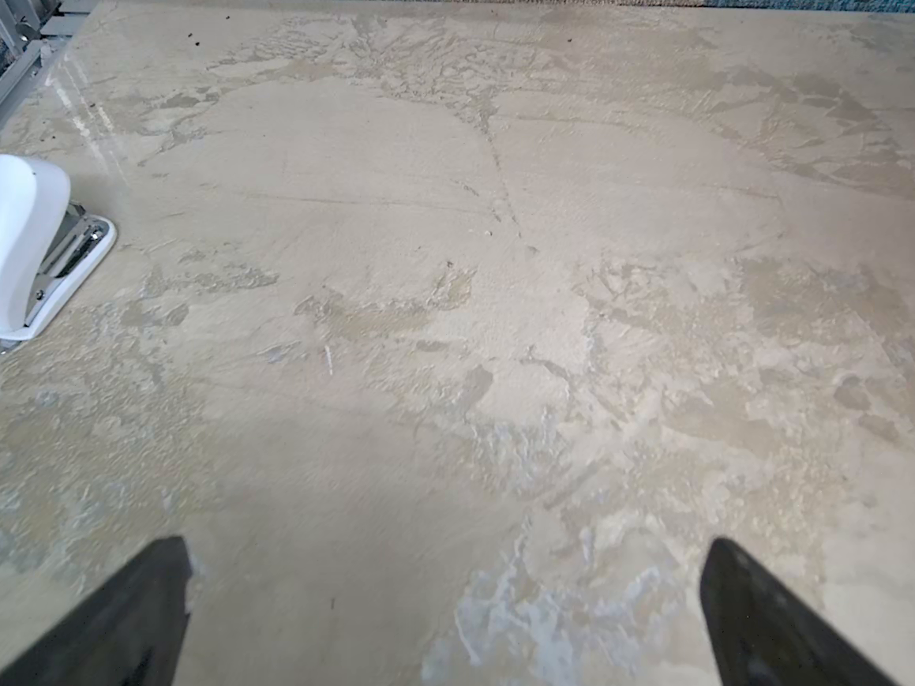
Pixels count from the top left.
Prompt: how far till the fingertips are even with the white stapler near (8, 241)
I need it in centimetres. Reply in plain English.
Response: The along-axis distance from the fingertips to the white stapler near (8, 241) works out to 10.7 cm.

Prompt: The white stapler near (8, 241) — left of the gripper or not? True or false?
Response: true

